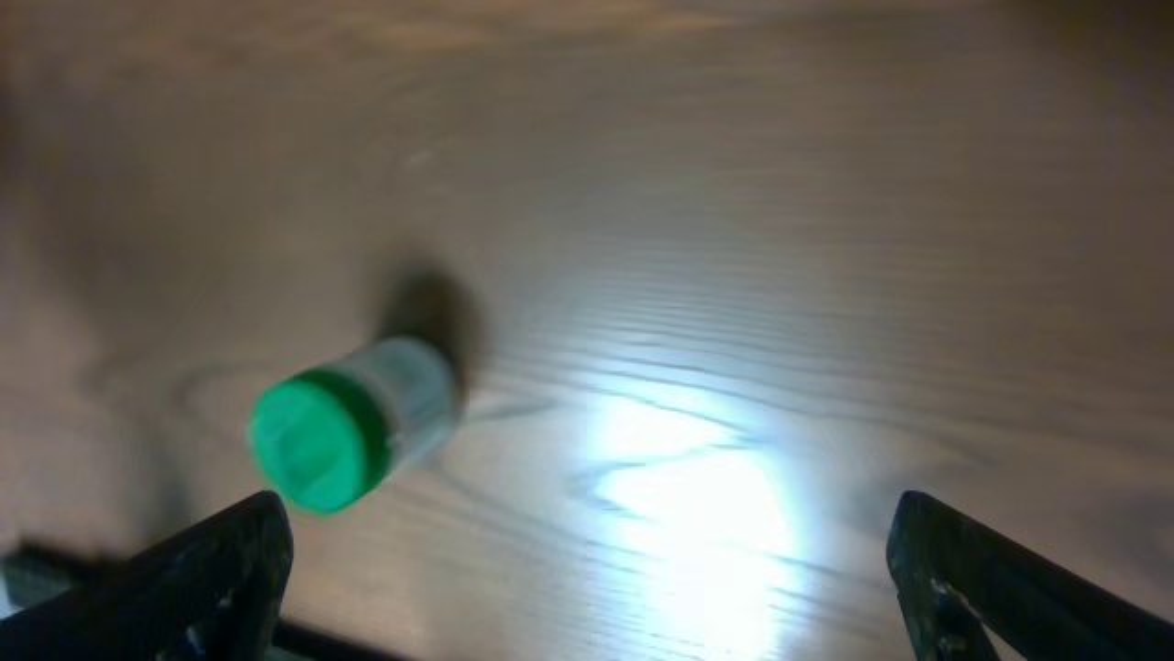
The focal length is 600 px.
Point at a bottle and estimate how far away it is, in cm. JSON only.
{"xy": [356, 415], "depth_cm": 26.4}
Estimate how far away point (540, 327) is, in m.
0.308
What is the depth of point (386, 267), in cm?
33.1
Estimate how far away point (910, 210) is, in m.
0.239
